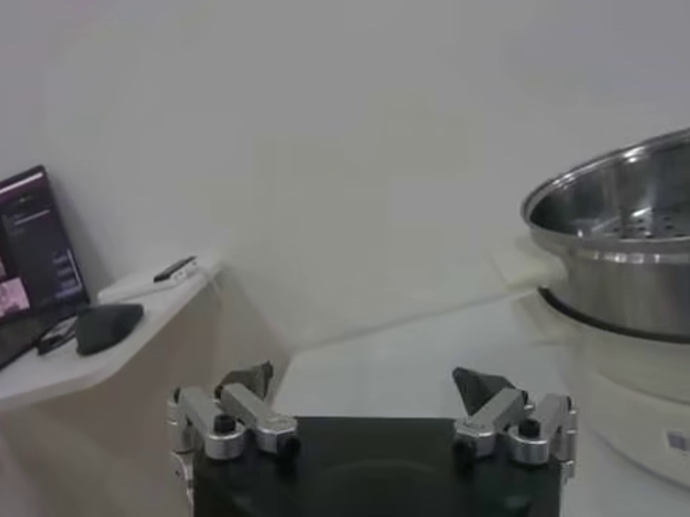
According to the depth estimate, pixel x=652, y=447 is 363 millimetres from the camera.
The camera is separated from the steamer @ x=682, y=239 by 274 millimetres.
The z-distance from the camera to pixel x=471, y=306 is 747 millimetres.
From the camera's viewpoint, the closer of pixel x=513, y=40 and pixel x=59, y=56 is pixel x=513, y=40.
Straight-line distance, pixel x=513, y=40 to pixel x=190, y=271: 589 millimetres.
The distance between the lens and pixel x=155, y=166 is 773 millimetres.
